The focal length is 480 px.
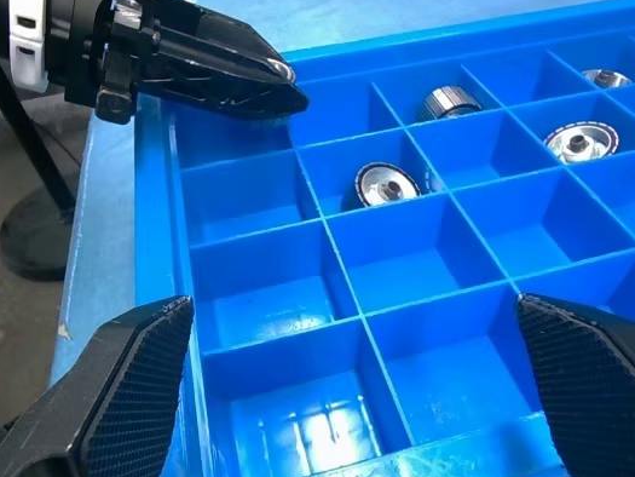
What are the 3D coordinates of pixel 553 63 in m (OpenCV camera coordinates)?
(0.134, -0.099, 0.279)

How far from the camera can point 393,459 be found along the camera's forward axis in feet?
0.356

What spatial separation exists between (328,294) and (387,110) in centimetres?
10.4

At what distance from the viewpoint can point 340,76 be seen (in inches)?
9.98

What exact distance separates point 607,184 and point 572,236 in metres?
0.033

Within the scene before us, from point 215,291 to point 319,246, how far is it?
50mm

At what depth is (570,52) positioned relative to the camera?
0.934ft

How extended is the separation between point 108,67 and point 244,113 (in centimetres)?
5.9

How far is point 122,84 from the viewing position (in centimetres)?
17.7

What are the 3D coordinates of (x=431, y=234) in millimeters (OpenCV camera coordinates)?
(52, -2, 222)

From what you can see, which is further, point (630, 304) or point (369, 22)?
point (369, 22)

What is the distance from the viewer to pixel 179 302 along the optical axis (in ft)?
0.320

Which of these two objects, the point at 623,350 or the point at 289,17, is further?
the point at 289,17

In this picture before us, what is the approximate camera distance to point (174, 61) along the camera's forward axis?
0.600 feet

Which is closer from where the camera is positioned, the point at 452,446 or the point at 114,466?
the point at 114,466

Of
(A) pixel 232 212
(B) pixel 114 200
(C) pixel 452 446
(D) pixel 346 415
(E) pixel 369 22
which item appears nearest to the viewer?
(C) pixel 452 446

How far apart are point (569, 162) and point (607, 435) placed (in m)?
0.194

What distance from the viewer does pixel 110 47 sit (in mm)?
174

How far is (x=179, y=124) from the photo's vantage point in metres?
0.236

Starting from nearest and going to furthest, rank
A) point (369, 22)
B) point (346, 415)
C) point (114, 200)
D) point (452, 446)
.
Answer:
point (452, 446) < point (346, 415) < point (114, 200) < point (369, 22)

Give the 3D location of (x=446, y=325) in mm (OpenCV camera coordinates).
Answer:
(50, 33, 186)

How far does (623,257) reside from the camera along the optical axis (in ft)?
0.589

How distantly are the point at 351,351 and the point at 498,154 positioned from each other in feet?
0.461
